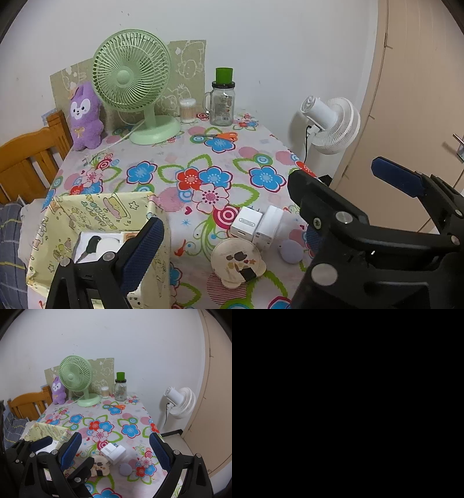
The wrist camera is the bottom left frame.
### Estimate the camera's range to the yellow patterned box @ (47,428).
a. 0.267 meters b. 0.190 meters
a.

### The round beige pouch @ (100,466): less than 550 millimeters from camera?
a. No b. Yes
b.

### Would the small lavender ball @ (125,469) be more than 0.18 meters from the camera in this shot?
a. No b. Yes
b.

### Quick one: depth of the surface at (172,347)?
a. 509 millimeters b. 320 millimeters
a.

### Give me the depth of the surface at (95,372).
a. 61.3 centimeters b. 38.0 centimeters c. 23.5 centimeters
a.

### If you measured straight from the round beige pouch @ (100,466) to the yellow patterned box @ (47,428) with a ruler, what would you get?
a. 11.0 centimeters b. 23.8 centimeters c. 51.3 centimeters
b.

